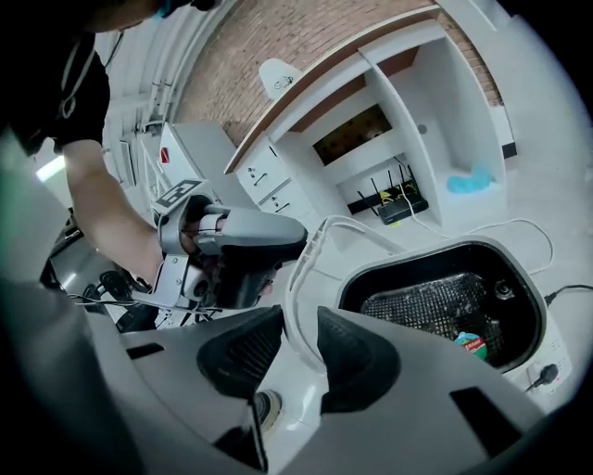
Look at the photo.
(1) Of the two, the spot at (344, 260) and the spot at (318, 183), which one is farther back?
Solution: The spot at (318, 183).
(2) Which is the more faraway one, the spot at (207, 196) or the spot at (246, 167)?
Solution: The spot at (246, 167).
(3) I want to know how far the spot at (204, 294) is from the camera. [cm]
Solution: Around 12.0 cm.
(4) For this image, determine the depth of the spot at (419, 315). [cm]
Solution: Around 17.2 cm.
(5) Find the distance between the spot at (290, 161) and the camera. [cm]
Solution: Around 63.3 cm.
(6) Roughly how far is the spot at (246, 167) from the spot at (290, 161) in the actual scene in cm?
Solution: Around 25.4 cm.
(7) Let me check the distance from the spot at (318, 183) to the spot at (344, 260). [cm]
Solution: Around 46.6 cm.
